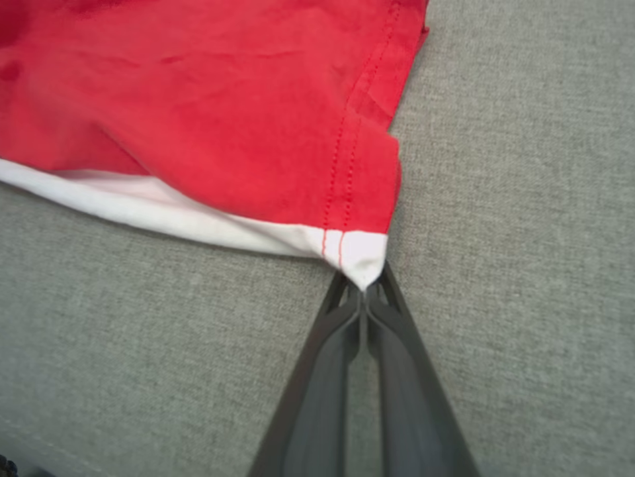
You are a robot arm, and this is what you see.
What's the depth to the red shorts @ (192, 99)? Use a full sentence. The range from the camera to the red shorts @ (192, 99) is 13.7 cm.
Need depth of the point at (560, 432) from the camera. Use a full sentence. The depth at the point at (560, 432) is 7.5 cm.
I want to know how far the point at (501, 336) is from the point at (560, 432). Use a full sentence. The distance separating the point at (501, 336) and the point at (560, 432) is roughly 2.7 cm.
